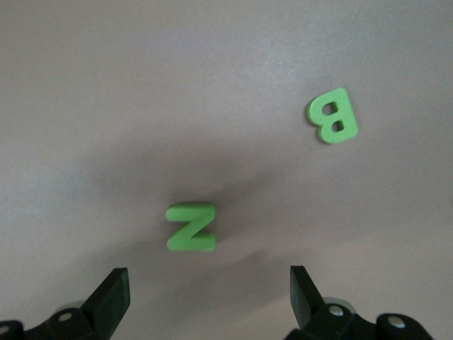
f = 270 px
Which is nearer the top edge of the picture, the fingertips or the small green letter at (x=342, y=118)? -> the small green letter at (x=342, y=118)
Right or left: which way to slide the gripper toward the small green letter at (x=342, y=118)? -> right
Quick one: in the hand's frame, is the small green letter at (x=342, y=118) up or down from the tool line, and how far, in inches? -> up by 3.6 inches
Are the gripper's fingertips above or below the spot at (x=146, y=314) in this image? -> above
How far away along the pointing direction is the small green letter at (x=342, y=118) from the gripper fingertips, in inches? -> 0.4 inches
